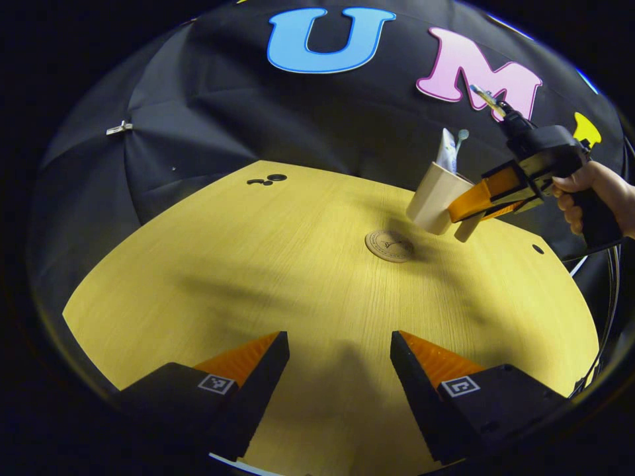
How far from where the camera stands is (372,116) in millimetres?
443

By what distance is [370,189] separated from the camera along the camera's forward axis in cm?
54.7

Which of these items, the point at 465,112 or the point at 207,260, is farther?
the point at 465,112

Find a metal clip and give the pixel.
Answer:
[120, 128]

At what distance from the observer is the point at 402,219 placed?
1.422 ft

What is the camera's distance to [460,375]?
0.218 ft

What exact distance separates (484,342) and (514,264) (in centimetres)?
29.9

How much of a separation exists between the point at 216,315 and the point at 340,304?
149 mm

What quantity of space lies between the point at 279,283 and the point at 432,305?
20.8 centimetres

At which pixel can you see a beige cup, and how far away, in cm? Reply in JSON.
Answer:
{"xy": [430, 198], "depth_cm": 24.6}

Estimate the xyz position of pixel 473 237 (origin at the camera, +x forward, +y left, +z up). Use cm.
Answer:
(40.6, -37.1, 0.3)

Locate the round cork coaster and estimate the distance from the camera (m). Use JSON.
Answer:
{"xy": [389, 246], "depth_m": 0.349}

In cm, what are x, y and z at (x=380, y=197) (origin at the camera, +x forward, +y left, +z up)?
(51.1, -15.7, 11.8)

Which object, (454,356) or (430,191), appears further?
(430,191)

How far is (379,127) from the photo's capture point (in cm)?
46.4

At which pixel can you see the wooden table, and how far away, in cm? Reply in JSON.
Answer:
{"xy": [251, 264], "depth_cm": 28.2}

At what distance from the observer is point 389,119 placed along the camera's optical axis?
0.439m

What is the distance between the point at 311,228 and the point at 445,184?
0.758 feet

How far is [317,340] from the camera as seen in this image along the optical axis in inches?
7.87

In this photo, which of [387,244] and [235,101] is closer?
[387,244]

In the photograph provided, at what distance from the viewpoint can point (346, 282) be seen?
0.898ft
